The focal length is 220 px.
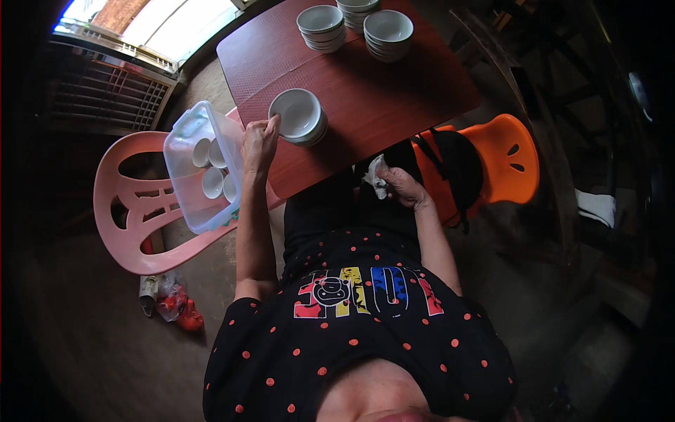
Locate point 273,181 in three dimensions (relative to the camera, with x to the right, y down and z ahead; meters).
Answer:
(-0.147, -0.062, 0.511)

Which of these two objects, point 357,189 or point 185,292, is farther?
point 185,292

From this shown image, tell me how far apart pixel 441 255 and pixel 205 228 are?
577 millimetres

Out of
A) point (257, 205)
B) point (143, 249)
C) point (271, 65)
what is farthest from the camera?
point (143, 249)

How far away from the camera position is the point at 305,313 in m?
0.245

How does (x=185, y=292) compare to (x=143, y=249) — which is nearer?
(x=143, y=249)

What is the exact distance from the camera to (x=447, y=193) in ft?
2.237

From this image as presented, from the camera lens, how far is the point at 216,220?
49.6 centimetres

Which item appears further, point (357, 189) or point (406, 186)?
point (357, 189)

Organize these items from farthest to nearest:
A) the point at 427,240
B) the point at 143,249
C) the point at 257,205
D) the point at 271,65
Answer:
the point at 143,249, the point at 271,65, the point at 427,240, the point at 257,205

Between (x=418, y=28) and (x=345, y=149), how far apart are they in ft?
1.297

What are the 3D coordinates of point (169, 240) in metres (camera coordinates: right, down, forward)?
(-1.147, 0.236, 1.172)

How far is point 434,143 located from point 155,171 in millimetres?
1624

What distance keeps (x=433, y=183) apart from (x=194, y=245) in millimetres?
794

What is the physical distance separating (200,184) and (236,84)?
32.5cm

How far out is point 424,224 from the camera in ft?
1.420

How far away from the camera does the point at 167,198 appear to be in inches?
21.49

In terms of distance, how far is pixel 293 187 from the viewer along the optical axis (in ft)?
1.666

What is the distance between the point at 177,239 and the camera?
3.865 feet

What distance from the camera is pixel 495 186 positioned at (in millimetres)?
585

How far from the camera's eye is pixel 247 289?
0.327 m

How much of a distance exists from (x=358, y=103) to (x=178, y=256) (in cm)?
59.6

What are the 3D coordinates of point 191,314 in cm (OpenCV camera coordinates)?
(-102.7, 78.3, 117.0)
